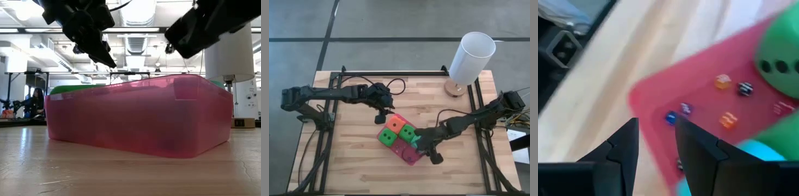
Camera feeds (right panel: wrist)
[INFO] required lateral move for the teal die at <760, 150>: Right
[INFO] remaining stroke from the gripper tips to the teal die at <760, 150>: 0.8cm
